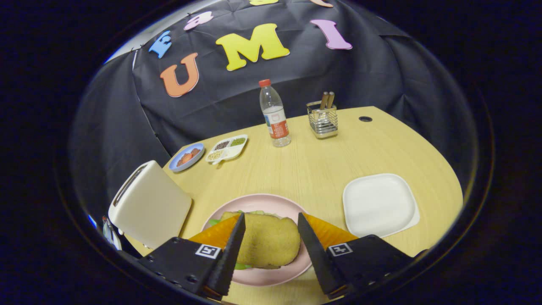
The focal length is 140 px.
The spot at pixel (273,82) is at a depth of 25.1 in.
A straight line from the spot at pixel (160,156) to the spot at pixel (273,82) would be 39.8 in long.
Between the spot at pixel (281,253) and the spot at pixel (372,206), the greater distance from the camera belongs to the spot at pixel (372,206).
Seen from the camera, the spot at pixel (160,156) lies at a depth of 30.9 in.
In camera coordinates, the spot at pixel (255,121) has a depth of 30.4 in.
